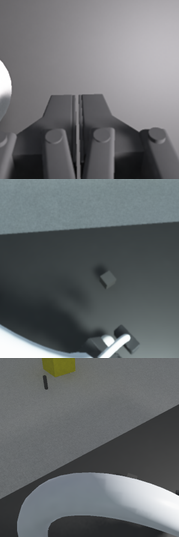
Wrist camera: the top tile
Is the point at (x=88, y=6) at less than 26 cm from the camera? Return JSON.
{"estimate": true}
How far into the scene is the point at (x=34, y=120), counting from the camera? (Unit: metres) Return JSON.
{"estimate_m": 0.143}
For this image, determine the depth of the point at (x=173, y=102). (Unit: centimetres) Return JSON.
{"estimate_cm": 16.7}
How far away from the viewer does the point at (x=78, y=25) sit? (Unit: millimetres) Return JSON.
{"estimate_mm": 142}
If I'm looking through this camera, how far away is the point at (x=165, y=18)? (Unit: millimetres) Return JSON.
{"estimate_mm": 157}
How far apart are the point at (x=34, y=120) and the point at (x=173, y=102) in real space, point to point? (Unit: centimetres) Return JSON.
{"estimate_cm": 9.0}
